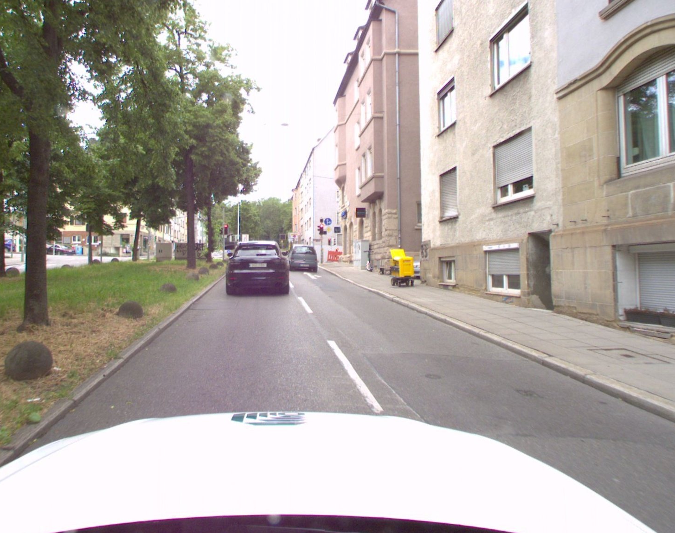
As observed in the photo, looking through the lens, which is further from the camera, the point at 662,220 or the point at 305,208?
the point at 305,208

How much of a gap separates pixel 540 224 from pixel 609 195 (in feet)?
6.93

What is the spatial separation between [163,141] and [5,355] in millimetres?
5521

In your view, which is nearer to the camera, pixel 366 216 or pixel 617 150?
pixel 617 150

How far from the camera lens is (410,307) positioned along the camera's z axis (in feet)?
41.8

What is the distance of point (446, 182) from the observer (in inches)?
668

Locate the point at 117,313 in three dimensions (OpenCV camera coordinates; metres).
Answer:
(-4.40, 0.93, 8.40)

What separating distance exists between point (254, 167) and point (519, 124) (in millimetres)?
20346

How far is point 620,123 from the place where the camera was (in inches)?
371

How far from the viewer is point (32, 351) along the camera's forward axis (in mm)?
4450

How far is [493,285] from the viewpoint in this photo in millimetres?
13831

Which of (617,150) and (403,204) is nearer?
(617,150)

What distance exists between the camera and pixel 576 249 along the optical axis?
10.2m

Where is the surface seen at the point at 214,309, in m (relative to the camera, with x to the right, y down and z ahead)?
(-2.98, 1.00, 10.41)

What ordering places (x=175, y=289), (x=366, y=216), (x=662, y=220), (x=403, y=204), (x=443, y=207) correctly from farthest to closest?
(x=366, y=216) → (x=403, y=204) → (x=443, y=207) → (x=175, y=289) → (x=662, y=220)

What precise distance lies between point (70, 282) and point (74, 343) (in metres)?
7.00

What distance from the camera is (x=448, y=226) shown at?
16.6 m

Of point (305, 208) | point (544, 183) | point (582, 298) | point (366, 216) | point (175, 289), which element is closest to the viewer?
point (582, 298)

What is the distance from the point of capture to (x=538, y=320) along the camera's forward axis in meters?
9.85

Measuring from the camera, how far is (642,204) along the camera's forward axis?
342 inches

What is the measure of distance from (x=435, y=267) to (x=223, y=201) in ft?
48.9

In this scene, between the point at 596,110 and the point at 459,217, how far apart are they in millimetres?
6351

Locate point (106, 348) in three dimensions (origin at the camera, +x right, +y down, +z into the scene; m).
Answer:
(-3.23, 1.13, 5.88)
